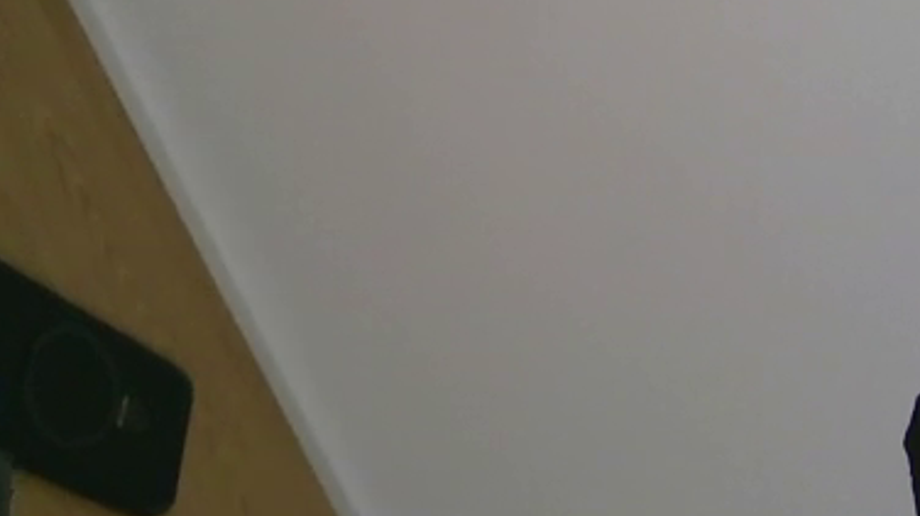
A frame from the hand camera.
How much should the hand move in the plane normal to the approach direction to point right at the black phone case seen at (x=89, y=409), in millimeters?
left by 163 mm, down by 231 mm
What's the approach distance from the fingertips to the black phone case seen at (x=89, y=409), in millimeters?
252 mm
